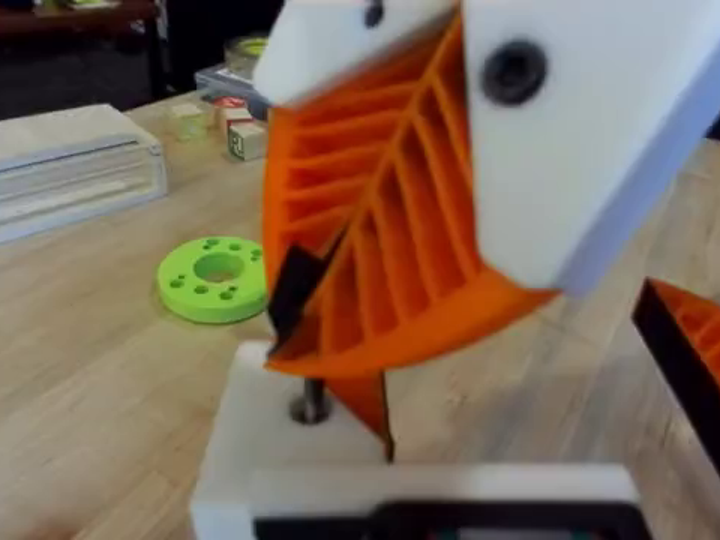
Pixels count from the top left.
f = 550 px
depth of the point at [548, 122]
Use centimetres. Its depth is about 9.4 centimetres.
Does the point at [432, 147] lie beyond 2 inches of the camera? Yep
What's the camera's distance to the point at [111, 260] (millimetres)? About 446 millimetres from the camera.
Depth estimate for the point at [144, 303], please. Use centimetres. Estimated at 40.9 centimetres.
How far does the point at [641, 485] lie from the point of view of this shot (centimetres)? The point at [641, 485] sits about 32.1 centimetres away.
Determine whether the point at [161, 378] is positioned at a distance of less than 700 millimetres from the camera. Yep
